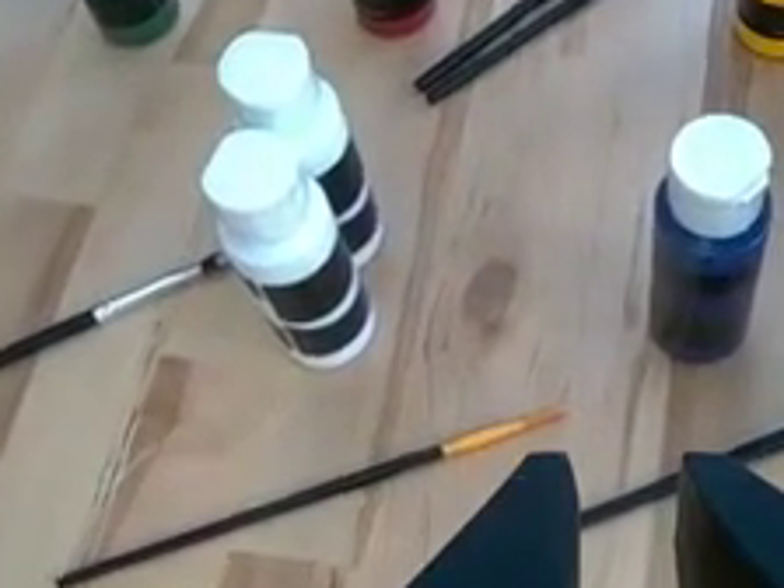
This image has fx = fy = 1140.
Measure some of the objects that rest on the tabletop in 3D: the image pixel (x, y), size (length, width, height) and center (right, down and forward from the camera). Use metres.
1. dark blue paint bottle: [712, 208]; [0.033, 0.030, 0.098]; [0.092, -0.008, 0.328] m
2. white paint bottle: [281, 236]; [0.031, 0.029, 0.097]; [-0.026, -0.006, 0.352] m

